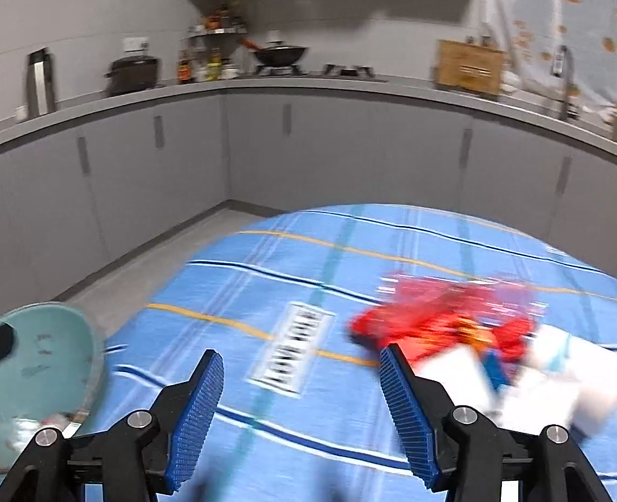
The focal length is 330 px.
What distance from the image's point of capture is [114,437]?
6.1cm

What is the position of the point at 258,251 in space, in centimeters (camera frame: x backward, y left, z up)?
(-37.1, 5.6, 0.0)

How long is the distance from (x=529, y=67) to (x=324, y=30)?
3.999ft

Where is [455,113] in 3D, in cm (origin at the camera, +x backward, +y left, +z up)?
(-116.4, -58.1, 54.8)

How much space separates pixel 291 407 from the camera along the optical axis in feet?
0.679

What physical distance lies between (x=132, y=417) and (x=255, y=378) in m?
0.162

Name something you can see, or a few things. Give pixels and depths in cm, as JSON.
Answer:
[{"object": "red wrapper", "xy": [444, 318], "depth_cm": 22.8}]

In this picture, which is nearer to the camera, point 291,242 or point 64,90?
point 291,242

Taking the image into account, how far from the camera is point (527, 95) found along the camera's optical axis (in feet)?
4.521

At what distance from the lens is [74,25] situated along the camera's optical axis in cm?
115.1

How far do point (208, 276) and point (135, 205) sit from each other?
127.3cm

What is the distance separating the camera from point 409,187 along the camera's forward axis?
1402 millimetres

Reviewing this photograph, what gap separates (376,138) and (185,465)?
1.453 m

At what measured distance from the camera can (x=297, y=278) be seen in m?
0.333

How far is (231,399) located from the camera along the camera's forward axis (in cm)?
20.6

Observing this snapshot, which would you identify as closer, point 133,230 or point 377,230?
point 377,230

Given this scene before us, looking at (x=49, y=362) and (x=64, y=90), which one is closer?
(x=49, y=362)

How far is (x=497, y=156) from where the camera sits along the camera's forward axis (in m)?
1.148
